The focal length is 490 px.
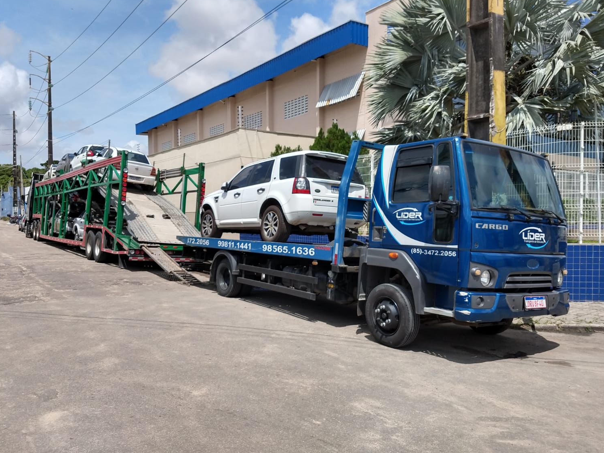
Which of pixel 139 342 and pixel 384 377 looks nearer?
pixel 384 377

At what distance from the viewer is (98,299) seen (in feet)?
30.2

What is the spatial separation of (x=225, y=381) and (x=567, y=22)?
35.2ft

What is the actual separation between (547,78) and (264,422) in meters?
9.92

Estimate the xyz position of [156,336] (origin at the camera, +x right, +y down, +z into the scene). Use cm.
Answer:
(-192, 145, 649)

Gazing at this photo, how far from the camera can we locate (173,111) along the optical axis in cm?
3548

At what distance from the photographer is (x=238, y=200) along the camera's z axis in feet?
32.1

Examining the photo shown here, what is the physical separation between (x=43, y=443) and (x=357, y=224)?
16.9ft

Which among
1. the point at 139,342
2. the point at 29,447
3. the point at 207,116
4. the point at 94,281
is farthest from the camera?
the point at 207,116

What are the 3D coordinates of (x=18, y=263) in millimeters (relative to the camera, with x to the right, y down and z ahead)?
(-8483, 1099, 14659)

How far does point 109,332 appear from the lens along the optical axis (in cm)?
667

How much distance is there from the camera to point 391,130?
12.5 meters

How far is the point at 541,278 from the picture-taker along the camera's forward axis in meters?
5.85

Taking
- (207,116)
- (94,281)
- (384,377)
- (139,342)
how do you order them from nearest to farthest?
(384,377) → (139,342) → (94,281) → (207,116)

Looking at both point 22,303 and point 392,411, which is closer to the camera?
point 392,411

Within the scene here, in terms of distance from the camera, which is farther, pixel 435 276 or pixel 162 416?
pixel 435 276

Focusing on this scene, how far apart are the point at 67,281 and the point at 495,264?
9.56 metres

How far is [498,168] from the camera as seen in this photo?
19.4 ft

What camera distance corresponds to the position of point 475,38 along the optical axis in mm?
7739

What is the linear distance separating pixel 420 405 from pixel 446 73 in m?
8.98

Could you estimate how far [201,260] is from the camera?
36.6 feet

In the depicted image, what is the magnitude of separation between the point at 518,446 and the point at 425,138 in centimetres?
902

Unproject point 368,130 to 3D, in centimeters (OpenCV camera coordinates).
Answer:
(270, -390, 2007)
